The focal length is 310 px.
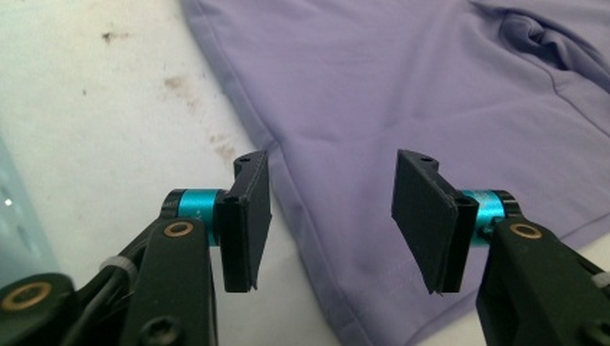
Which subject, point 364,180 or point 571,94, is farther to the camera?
point 571,94

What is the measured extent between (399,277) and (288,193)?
5.6 centimetres

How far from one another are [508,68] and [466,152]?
0.102 m

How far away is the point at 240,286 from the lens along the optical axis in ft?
0.258

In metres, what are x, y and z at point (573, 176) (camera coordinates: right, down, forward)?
(0.149, 0.002, 0.172)

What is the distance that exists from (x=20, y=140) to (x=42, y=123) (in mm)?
11

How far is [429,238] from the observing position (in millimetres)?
83

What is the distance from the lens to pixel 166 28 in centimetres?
18.1

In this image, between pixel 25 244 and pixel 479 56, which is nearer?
pixel 25 244

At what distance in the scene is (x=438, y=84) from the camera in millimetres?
197

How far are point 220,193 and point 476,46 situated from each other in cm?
23.2

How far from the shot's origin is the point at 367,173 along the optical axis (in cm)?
14.8

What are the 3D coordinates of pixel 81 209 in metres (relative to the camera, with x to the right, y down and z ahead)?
(-0.084, 0.014, 0.116)

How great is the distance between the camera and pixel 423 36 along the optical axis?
0.225m

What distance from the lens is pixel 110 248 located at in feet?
0.362

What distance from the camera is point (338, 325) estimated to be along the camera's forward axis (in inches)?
4.32

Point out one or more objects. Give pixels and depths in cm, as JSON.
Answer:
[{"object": "shorts", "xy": [403, 80], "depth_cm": 19.2}]
